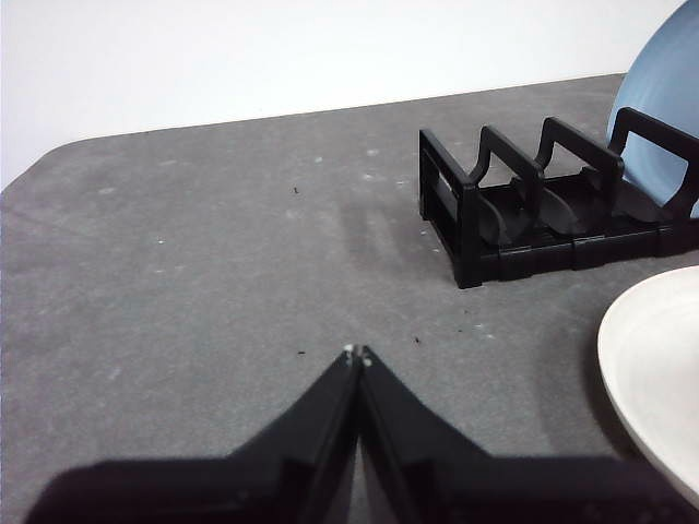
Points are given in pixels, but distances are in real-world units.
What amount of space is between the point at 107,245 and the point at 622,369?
1.336 ft

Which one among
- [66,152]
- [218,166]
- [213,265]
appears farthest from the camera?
[66,152]

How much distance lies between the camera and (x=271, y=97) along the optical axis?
73.3cm

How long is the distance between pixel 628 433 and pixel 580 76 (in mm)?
684

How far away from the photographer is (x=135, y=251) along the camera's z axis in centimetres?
42.6

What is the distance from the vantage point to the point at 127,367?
0.30m

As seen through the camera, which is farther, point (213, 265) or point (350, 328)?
point (213, 265)

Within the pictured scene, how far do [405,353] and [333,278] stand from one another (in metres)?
0.10

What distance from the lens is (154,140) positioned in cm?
69.2

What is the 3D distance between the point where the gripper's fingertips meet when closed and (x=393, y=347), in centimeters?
17.0

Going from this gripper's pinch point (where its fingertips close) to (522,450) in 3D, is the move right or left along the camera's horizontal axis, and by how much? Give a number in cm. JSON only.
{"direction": "right", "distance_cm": 7.8}

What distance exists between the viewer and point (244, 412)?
26.8cm

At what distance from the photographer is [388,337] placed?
1.010 ft

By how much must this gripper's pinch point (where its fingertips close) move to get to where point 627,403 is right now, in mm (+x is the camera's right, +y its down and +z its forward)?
(130, 41, 109)

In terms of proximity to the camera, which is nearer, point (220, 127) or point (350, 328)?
point (350, 328)

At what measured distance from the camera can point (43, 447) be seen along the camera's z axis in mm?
260

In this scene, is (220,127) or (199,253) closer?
(199,253)

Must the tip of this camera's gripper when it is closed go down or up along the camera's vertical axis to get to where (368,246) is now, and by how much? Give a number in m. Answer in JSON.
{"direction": "up", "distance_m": 0.040}

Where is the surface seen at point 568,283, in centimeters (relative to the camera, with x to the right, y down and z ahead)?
(14.4, 1.4, 34.0)

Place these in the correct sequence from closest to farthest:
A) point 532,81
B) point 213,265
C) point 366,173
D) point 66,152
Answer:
point 213,265 → point 366,173 → point 66,152 → point 532,81

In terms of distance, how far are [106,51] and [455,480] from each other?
776 millimetres

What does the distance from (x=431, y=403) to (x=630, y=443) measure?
0.308 feet

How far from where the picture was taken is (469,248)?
0.33 meters

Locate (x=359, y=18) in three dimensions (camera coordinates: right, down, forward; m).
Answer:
(0.003, -0.339, 0.690)

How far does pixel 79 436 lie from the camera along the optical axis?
10.41 inches

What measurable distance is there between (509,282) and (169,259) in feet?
0.88

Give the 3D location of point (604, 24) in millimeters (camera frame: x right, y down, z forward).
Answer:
(363, -351, 734)
